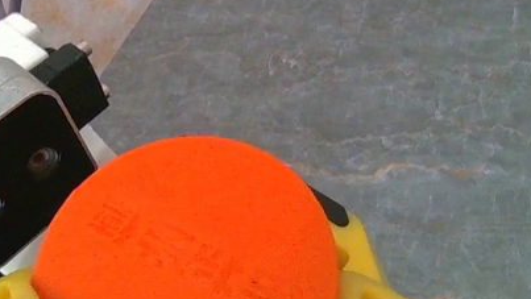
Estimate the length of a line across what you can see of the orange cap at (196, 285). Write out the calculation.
Actual span ≈ 4.7 cm
Endpoints: (33, 285), (337, 285)
Span in pixels = 337 − 33 = 304 px
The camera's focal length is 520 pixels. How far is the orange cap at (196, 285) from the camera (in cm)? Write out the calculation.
Distance = focal length × actual span ÷ span in pixels = 520 × 4.7 ÷ 304 = 8.0 cm
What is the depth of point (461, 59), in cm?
44.6
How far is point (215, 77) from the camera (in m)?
0.62
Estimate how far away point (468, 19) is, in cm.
46.0
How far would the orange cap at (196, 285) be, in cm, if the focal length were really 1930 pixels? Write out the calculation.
Distance = focal length × actual span ÷ span in pixels = 1930 × 4.7 ÷ 304 = 29.8 cm
